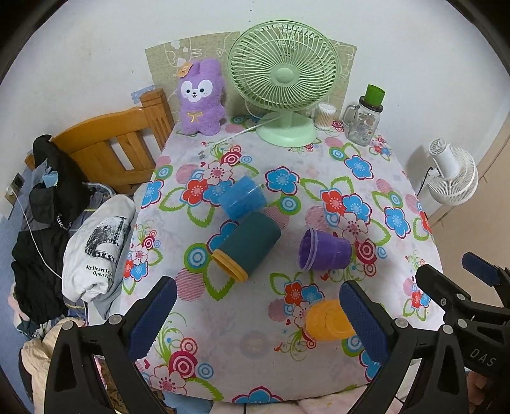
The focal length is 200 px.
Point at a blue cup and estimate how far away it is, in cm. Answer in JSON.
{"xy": [243, 199], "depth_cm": 33.4}
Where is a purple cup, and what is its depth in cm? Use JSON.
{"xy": [323, 250], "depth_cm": 27.5}
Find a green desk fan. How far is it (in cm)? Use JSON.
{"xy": [284, 65], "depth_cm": 26.3}
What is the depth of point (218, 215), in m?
0.383
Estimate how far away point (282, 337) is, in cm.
27.1
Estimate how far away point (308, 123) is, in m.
0.513
